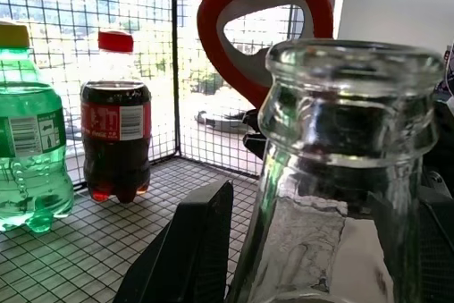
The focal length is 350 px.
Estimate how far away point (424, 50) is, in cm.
6.6
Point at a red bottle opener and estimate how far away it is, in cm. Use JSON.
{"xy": [220, 3], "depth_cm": 11.2}
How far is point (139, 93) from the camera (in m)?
0.326
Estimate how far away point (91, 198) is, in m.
0.358
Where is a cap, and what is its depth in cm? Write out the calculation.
Pixel: (119, 41)
Edges: (98, 41), (132, 41)
Apparent span = 132 − 98 = 34 px
Physical span ≈ 2.9 cm
Depth = focal length × physical span / apparent span = 350 × 2.9 / 34 = 29.9 cm
